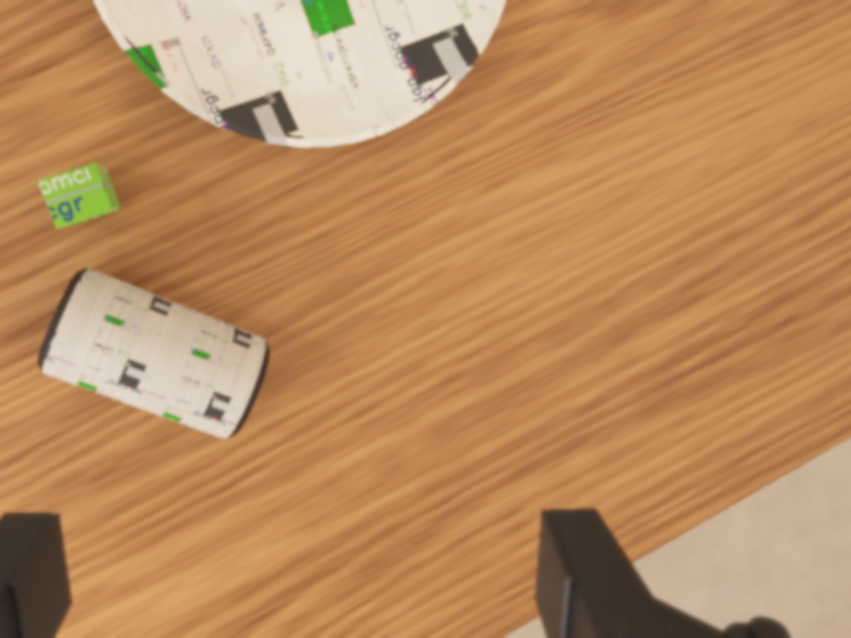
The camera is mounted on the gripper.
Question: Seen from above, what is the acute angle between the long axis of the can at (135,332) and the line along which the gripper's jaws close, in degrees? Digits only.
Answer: 24

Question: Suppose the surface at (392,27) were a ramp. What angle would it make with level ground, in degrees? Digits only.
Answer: 0

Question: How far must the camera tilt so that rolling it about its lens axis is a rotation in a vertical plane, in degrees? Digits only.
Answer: 72

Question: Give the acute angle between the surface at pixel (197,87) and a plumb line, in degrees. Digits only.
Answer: 59

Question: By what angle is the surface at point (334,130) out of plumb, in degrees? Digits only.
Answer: 54

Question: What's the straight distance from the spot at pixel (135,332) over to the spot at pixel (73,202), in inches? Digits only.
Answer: 3

